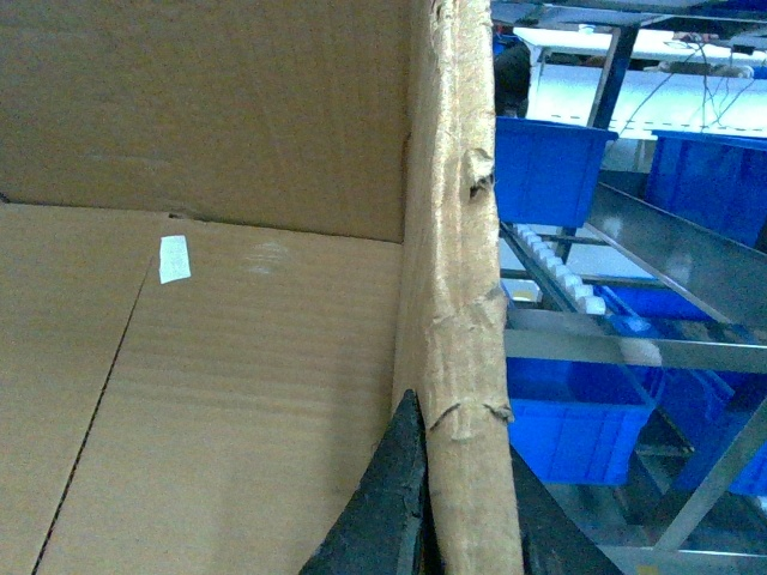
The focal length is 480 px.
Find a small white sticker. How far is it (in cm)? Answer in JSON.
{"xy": [175, 259], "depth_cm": 29.0}
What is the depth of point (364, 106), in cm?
20.4
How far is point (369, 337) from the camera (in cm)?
26.9
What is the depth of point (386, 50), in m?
0.180
